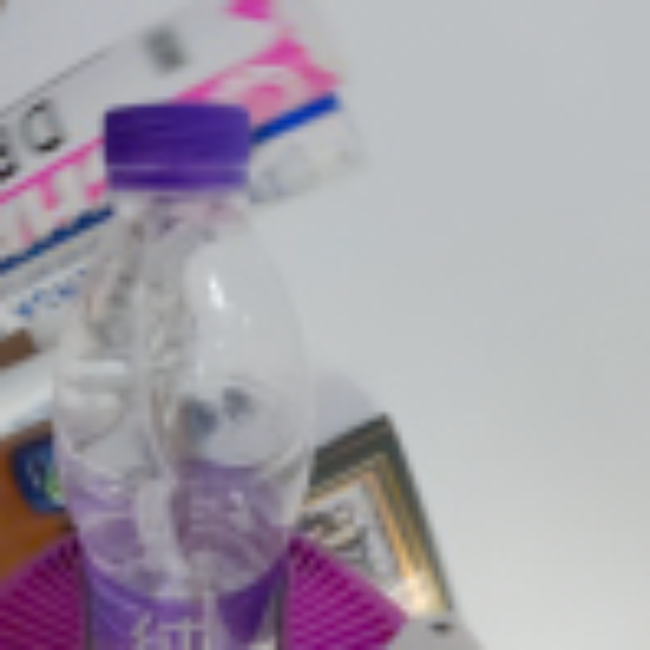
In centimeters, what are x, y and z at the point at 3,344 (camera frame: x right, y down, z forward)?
(-33.7, 2.3, 53.9)

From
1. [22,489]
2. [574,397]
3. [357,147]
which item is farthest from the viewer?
[574,397]

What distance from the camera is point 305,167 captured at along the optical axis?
1.068 feet

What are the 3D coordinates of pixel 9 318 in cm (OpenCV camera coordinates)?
(-20.1, -0.4, 33.0)

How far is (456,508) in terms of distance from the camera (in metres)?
0.711

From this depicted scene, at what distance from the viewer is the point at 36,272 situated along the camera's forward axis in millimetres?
316

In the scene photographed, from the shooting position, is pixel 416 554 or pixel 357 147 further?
pixel 416 554

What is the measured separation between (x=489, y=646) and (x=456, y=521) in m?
0.280

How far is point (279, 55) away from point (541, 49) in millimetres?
521

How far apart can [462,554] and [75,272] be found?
63.9 centimetres

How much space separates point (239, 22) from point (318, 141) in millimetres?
111

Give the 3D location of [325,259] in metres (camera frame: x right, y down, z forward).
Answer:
(0.001, -0.071, 0.624)

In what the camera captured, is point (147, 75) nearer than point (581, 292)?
Yes

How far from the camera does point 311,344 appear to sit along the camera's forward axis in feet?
2.110

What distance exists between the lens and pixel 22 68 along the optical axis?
0.541 m

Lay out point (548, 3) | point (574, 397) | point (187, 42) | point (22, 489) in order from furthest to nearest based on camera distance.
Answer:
point (574, 397) → point (548, 3) → point (22, 489) → point (187, 42)

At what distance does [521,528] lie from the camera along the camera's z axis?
0.732 m

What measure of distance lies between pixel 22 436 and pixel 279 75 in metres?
0.454

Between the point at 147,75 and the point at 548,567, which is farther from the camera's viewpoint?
the point at 548,567

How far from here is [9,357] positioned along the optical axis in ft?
1.783

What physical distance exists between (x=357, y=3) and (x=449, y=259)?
30.3 cm

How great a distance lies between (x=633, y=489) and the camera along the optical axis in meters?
0.745

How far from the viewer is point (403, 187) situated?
616 millimetres
